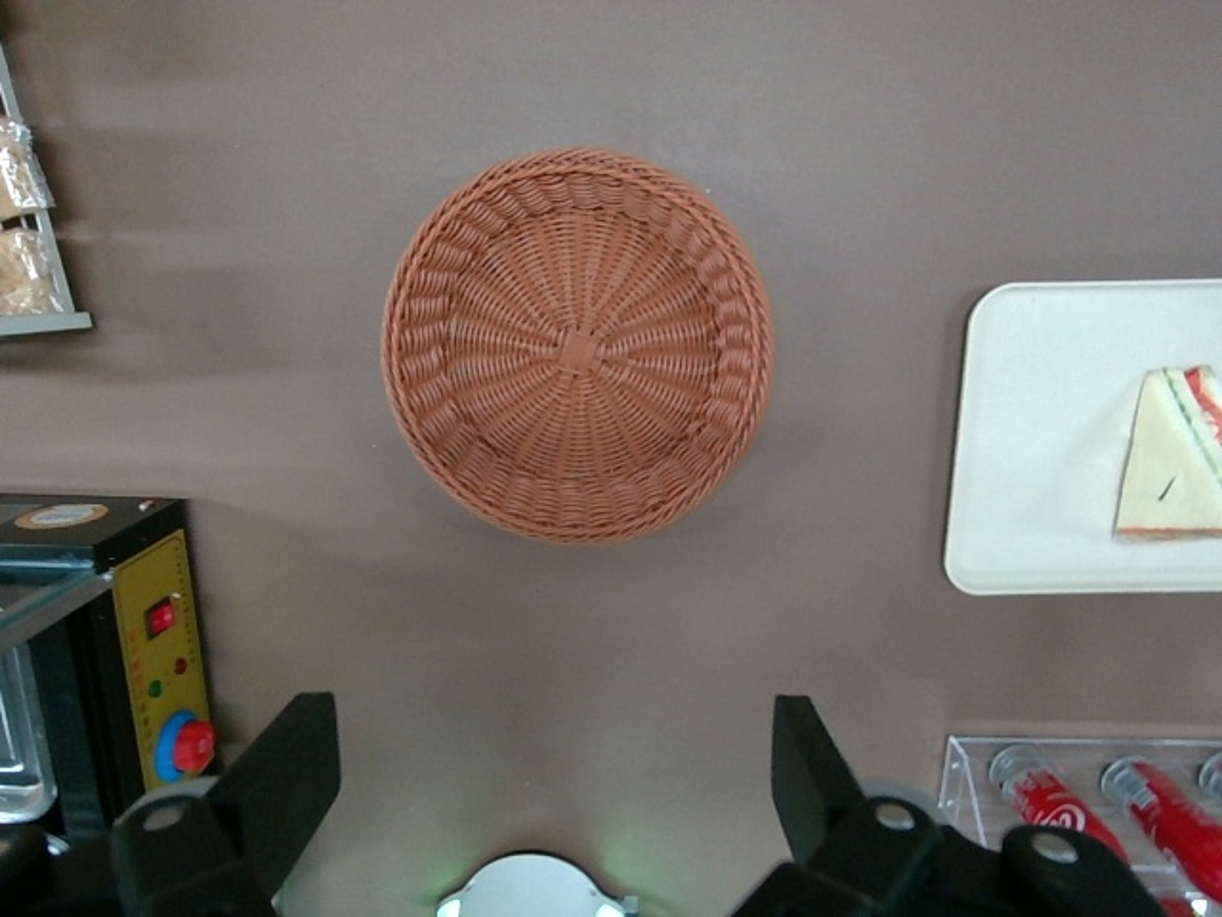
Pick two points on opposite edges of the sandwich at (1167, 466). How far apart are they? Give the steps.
Real size ≈ 14.0 cm
Opposite edges: (1167, 367), (1167, 539)
Size in pixels = 539 − 367 = 172 px
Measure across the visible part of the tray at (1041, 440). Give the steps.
Real size ≈ 26.7 cm
Opposite edges: (1083, 283), (1083, 591)
Size in pixels = 591 − 283 = 308 px
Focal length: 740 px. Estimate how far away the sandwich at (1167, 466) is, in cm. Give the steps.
Distance from the camera = focal length × real size / size in pixels = 740 × 14.0 / 172 = 60.2 cm
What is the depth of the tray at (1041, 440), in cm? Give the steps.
Distance from the camera = focal length × real size / size in pixels = 740 × 26.7 / 308 = 64.1 cm
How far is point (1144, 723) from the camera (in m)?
0.687
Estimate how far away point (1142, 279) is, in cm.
58.4
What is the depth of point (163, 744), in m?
0.612
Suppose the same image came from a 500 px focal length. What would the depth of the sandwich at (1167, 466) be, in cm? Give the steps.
Distance from the camera = focal length × real size / size in pixels = 500 × 14.0 / 172 = 40.7 cm
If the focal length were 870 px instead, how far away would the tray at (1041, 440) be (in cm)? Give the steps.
Distance from the camera = focal length × real size / size in pixels = 870 × 26.7 / 308 = 75.4 cm
